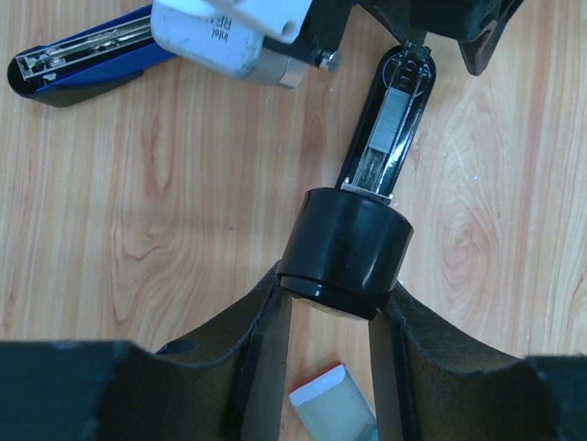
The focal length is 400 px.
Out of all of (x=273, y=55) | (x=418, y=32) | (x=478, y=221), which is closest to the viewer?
(x=273, y=55)

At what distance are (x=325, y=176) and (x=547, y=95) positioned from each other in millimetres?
153

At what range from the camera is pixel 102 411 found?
3.2 centimetres

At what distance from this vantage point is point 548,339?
0.768 ft

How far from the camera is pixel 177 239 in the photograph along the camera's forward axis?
0.834 feet

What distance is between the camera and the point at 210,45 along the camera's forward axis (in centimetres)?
10.1

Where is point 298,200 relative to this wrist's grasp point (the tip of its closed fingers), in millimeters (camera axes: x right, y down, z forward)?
(-11, -31, 100)

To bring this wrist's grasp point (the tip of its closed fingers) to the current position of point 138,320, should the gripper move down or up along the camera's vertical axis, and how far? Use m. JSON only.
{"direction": "down", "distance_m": 0.043}

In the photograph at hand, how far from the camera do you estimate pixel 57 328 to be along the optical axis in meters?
0.258

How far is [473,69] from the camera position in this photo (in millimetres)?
203

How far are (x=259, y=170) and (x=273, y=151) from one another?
0.015m

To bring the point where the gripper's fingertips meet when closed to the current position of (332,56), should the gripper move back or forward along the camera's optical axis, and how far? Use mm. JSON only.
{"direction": "back", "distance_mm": 46}

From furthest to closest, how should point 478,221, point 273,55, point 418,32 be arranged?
1. point 478,221
2. point 418,32
3. point 273,55

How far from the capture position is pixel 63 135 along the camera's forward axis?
0.856 feet

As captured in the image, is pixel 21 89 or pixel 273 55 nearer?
pixel 273 55

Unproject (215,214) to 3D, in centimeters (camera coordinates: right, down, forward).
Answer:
(-4.7, -0.4, 25.3)

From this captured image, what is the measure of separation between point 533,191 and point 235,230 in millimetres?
190

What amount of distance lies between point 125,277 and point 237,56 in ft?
0.647

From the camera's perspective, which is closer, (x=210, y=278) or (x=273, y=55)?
(x=273, y=55)

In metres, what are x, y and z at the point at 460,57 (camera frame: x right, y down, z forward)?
(0.107, -0.104, 0.243)

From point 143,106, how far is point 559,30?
27.0cm

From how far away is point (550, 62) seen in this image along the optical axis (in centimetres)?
23.9

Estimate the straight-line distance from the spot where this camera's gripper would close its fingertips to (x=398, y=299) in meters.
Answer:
0.038

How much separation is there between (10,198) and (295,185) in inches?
6.96

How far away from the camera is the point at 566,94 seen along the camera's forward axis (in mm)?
237

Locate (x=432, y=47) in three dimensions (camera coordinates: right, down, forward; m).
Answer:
(0.088, -0.110, 0.245)
